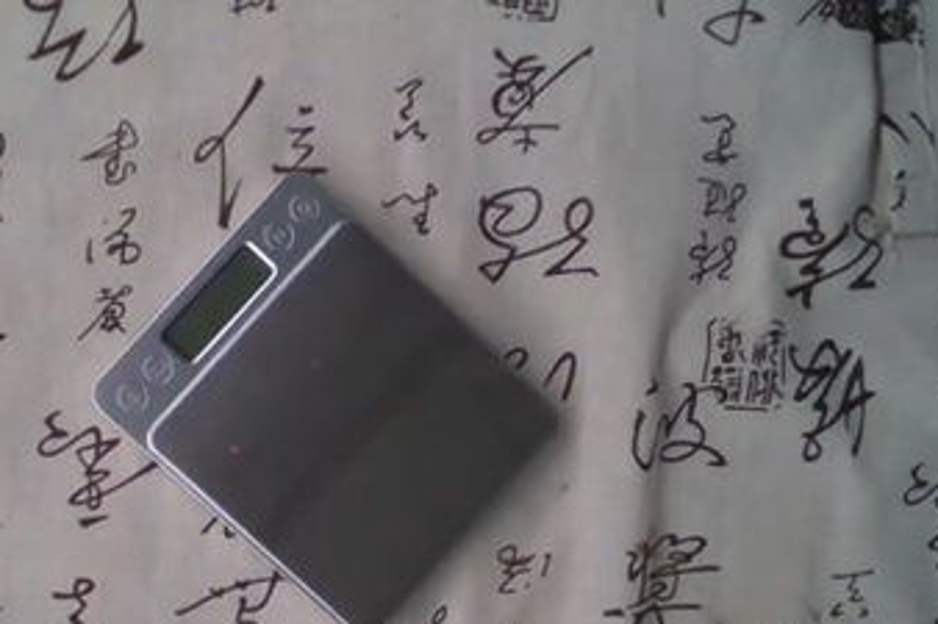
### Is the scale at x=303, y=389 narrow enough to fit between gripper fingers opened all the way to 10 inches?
Yes.

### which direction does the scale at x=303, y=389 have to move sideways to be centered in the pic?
Right.

